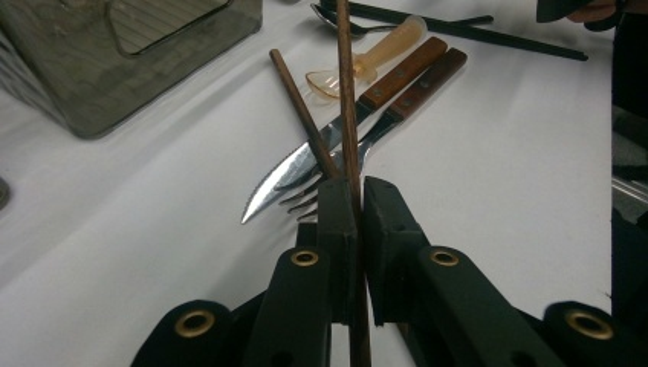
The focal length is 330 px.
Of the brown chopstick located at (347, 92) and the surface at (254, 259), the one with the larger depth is the surface at (254, 259).
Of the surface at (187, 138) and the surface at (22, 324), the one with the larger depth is the surface at (187, 138).
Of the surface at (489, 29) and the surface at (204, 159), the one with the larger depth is the surface at (489, 29).
